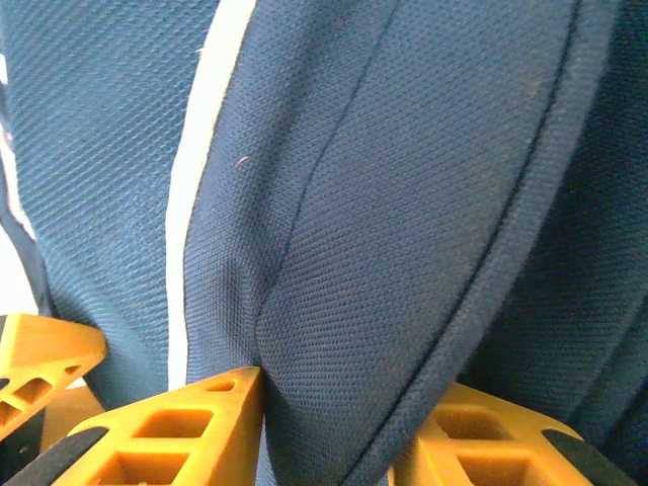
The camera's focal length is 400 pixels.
Prompt: please estimate depth for the spot at (x=520, y=366)
Tell me briefly.
Response: Approximately 7.7 centimeters.

Prompt: Depth of the spot at (x=357, y=144) from the viewer? Answer in a sentence.
Response: It's about 6.6 centimeters away.

Prompt: For this image, determine the depth of the spot at (x=383, y=374). Answer in a sentence.
Response: I'd say 6.3 centimeters.

Prompt: Of the spot at (x=301, y=359) and the spot at (x=225, y=346), which one is farther from the camera? Answer in a sentence.
Response: The spot at (x=225, y=346) is farther.

